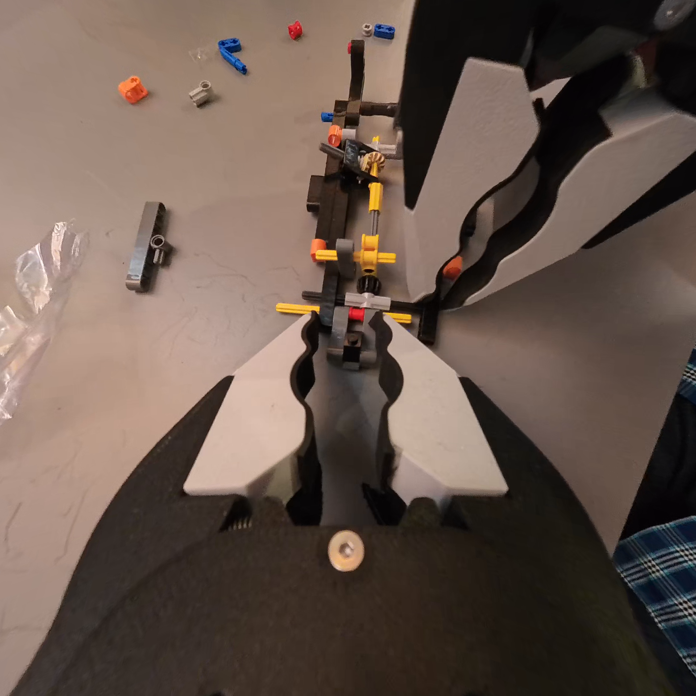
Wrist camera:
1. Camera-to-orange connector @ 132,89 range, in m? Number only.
0.189
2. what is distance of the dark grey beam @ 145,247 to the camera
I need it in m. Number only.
0.160
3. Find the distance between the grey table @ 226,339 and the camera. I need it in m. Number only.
0.155
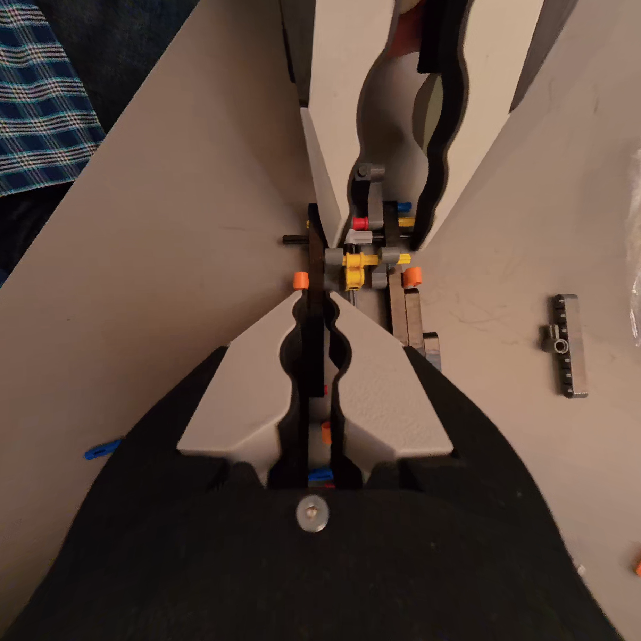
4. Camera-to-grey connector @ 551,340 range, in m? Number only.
0.150
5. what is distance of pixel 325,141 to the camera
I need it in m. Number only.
0.109
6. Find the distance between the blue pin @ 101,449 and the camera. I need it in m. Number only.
0.143
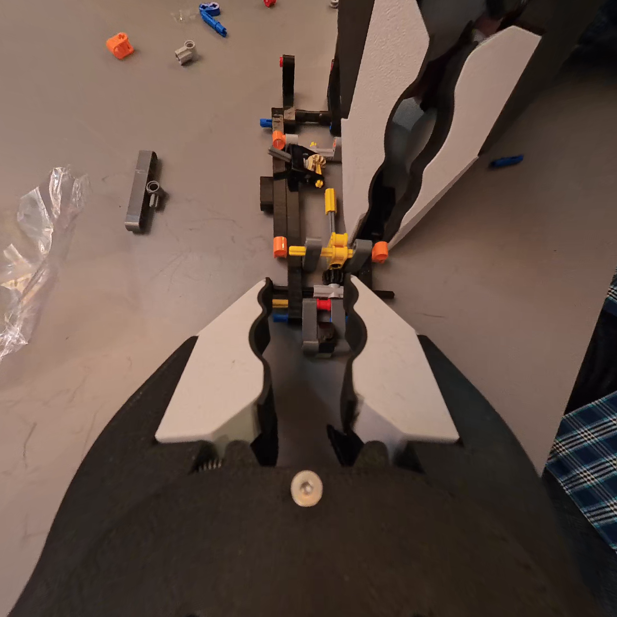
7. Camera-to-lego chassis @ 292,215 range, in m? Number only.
0.158
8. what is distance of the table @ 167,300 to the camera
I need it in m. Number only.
0.148
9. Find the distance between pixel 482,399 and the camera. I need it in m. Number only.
0.070
